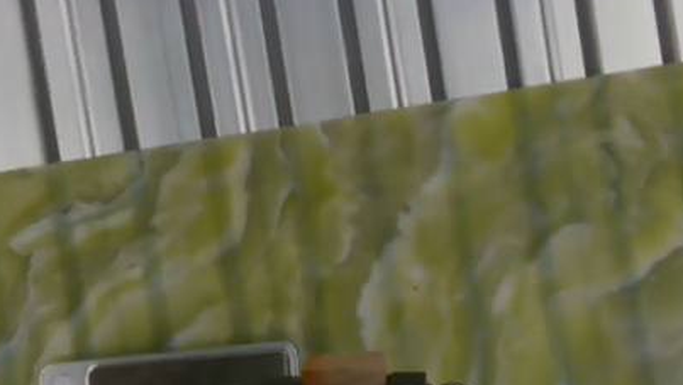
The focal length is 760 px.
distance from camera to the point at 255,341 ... 15.2 inches
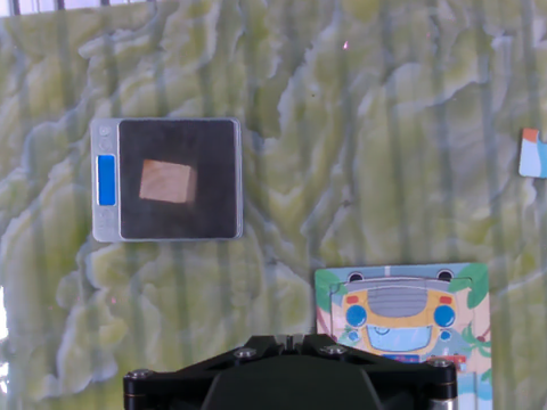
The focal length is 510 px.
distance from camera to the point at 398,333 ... 17.1 inches
